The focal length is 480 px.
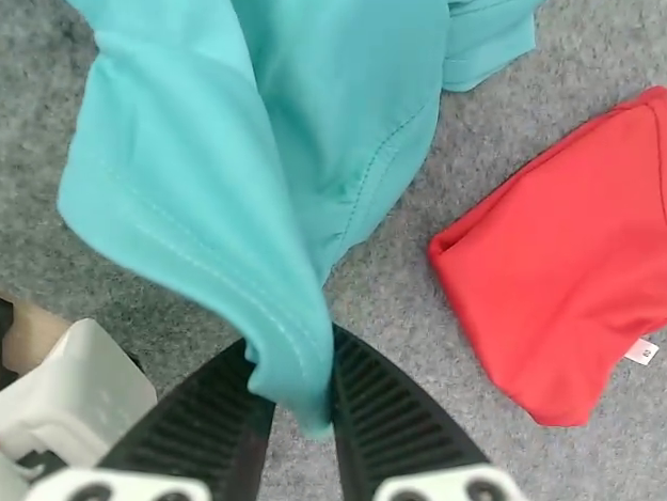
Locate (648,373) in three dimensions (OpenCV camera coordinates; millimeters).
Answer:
(229, 89, 357)

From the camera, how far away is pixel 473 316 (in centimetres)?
24.8

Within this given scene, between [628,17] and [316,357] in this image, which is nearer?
[316,357]

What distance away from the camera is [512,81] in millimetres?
258

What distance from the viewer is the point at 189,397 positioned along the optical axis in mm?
97

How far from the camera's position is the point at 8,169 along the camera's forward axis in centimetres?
17.5

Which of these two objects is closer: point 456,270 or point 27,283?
point 27,283

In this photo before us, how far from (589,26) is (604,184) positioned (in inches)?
3.58

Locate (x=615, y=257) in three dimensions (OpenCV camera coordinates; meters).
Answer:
(0.147, 0.004, 0.257)

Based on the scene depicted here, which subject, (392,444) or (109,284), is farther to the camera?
(109,284)

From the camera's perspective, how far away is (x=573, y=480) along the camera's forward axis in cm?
34.4

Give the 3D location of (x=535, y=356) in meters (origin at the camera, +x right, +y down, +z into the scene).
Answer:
(0.106, 0.056, 0.258)

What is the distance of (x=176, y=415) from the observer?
9.2cm

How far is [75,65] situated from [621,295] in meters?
0.278

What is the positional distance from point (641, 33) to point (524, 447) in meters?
0.262

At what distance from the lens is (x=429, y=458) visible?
0.084 meters

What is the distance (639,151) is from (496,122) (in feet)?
0.233

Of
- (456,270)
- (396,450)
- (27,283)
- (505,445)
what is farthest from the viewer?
(505,445)

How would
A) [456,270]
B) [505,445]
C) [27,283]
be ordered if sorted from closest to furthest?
[27,283] → [456,270] → [505,445]

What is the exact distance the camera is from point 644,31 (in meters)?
0.284

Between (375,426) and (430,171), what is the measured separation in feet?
0.585

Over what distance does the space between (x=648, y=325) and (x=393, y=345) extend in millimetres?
144

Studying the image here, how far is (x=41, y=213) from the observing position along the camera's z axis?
7.17 inches
